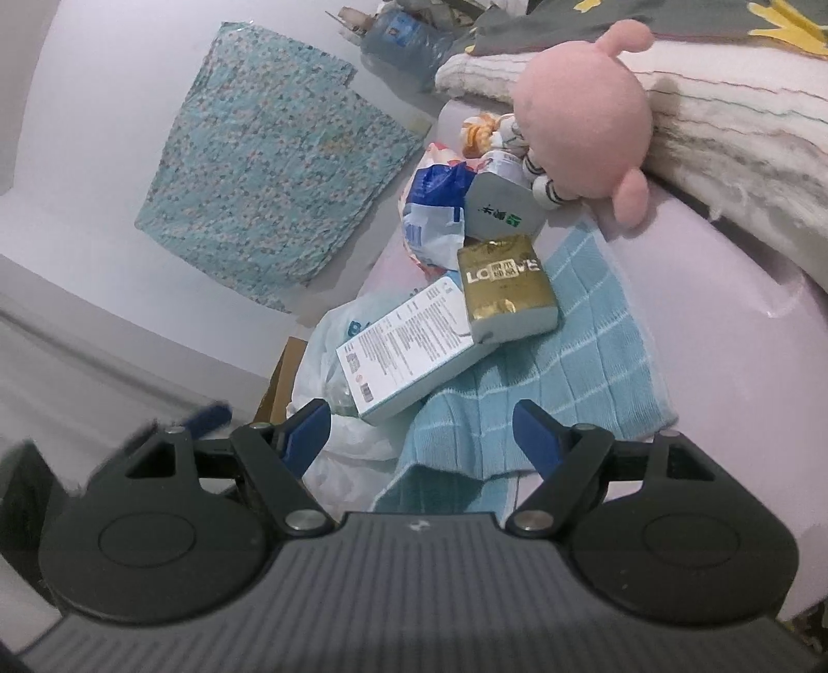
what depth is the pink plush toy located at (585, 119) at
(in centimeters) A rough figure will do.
17 centimeters
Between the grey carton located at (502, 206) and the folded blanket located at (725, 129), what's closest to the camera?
the folded blanket
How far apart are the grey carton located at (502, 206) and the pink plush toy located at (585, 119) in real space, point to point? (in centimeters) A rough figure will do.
11 centimeters
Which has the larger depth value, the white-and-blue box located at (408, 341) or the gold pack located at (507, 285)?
the white-and-blue box
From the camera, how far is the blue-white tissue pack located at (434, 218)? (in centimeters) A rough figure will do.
28 centimeters
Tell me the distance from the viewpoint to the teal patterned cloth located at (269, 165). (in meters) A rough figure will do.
1.72 meters
